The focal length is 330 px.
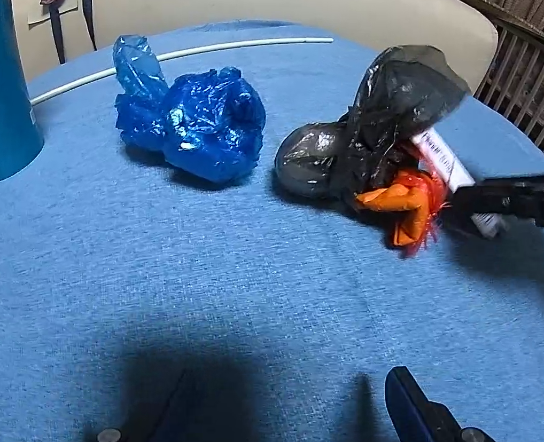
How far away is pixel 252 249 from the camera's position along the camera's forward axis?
0.18m

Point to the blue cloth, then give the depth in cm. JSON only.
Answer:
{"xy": [22, 294], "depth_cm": 14.6}

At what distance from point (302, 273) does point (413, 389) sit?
0.307 feet

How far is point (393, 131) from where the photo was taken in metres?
0.17

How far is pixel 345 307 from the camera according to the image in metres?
0.16

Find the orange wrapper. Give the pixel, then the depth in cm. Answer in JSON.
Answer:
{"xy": [406, 205], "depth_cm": 17.9}

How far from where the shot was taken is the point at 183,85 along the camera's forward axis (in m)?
0.19

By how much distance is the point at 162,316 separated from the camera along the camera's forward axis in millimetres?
149

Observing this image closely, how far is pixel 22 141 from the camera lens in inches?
8.42

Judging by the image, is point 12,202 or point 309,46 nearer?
point 12,202

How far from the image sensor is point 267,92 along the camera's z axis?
1.068 ft

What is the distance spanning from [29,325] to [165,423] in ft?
0.38

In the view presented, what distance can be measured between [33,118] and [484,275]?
37.9 centimetres

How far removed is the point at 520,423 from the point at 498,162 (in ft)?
0.97

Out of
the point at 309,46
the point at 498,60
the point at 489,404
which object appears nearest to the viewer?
the point at 489,404

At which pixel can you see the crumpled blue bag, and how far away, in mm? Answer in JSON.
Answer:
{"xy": [203, 126], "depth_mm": 183}

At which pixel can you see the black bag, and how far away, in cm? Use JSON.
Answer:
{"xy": [389, 117], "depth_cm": 16.5}

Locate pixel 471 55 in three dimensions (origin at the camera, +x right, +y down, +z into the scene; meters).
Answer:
(0.460, -0.430, 0.614)

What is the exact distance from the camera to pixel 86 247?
0.17 m

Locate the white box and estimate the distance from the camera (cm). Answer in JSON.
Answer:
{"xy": [447, 160], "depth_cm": 19.1}

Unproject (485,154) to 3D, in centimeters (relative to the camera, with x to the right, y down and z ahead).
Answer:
(24.2, -8.9, 31.8)

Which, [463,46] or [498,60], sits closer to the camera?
[463,46]
